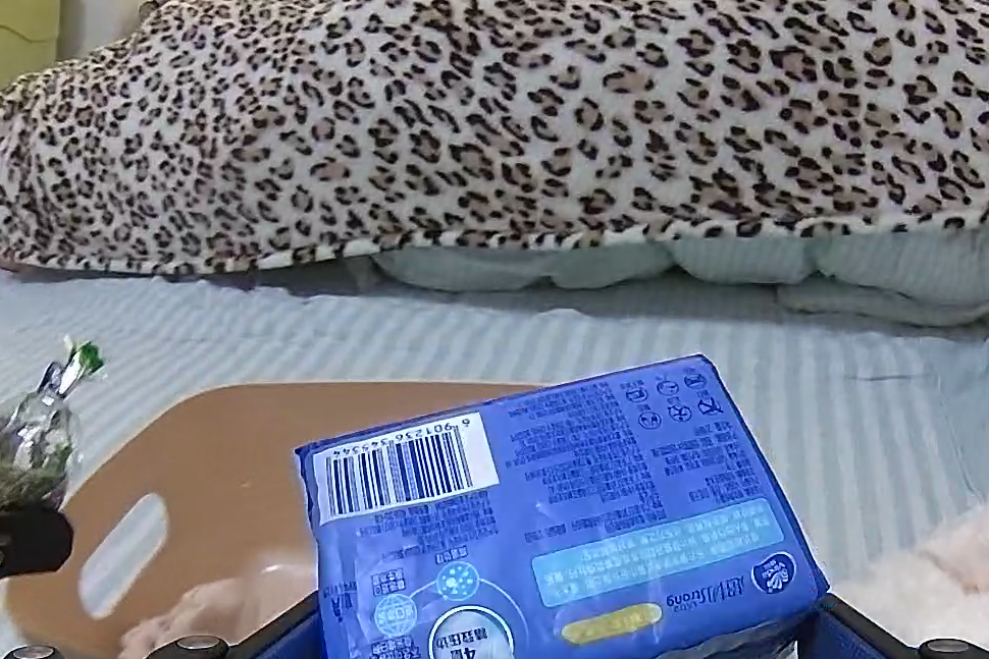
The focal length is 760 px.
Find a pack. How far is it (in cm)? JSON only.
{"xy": [552, 540], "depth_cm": 12.2}
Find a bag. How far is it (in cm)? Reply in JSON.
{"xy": [11, 453], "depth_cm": 17.2}
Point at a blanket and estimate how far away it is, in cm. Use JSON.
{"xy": [582, 81], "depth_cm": 60.7}
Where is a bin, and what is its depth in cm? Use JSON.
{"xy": [174, 469], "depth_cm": 35.5}
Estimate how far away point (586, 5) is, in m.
0.613
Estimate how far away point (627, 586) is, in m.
0.117
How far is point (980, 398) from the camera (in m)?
0.573
